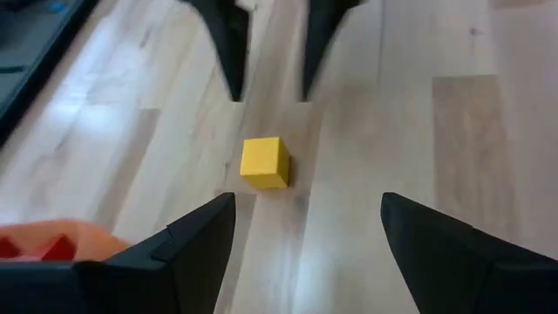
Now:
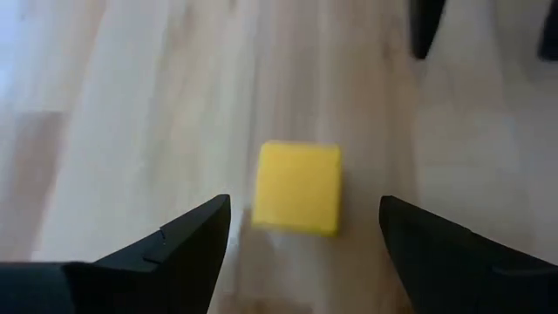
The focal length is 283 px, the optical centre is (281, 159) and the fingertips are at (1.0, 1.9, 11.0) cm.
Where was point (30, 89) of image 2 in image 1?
[147, 98]
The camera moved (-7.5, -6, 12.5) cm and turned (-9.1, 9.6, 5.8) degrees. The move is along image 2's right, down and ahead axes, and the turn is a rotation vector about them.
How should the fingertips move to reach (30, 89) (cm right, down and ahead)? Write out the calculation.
In image 1: (147, 98)
Lens distortion: small
With the camera's turn undone = (147, 98) rotated by (9.1, -9.6, -5.8) degrees = (66, 58)
Disparity in x = 66 - 30 = 36 px
Pixels from centre = 66 - 281 = -215 px
Depth = (focal length * move right - pixels from centre * move ahead) / disparity = (283 * (-7.5) - (-215) * 12.5) / 36 = (-2122.5 - (-2687.5)) / 36 = 565 / 36 = 15.7 cm
Right of the camera ~ -14.1 cm
Down from the camera ~ -4.0 cm
Offset = (right, down, depth) - fingertips = (-14.1, -4.0, 15.7) - (1.0, 1.9, 11.0) = (-15.1, -5.9, 4.7) cm
If I closed now, would that point be between the fingertips? no
